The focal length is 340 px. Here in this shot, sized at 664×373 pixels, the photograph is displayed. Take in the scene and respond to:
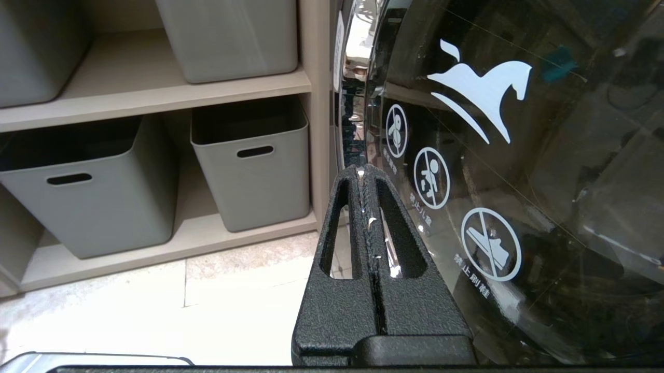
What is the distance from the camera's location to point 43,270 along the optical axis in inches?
31.81

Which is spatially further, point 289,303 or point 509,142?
point 289,303

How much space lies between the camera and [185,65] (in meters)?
0.624

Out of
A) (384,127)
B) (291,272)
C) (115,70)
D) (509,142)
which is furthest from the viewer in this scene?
(291,272)

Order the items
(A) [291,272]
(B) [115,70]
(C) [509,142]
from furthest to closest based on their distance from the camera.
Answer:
1. (A) [291,272]
2. (B) [115,70]
3. (C) [509,142]

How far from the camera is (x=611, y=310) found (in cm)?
16.0

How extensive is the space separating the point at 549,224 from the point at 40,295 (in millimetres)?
1050

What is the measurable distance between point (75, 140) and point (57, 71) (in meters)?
0.293

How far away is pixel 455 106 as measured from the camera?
241mm

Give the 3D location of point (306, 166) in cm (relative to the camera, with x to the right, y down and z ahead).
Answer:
(-6.0, -5.3, 80.1)

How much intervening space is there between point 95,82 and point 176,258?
0.447 metres

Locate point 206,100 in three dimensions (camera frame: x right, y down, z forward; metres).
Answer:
(-0.234, -0.165, 0.628)

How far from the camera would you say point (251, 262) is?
871mm

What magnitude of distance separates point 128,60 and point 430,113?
0.738 metres

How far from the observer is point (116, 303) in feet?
2.587

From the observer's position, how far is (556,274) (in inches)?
7.28

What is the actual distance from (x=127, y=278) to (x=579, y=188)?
94.8cm

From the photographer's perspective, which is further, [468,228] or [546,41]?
[468,228]

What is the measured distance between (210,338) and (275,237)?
0.289 meters

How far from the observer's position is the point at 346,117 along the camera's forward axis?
0.409m

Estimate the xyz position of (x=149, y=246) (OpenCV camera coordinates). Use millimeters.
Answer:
(-463, 147, 856)

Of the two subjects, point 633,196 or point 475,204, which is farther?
point 475,204

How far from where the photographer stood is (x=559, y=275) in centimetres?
18.4
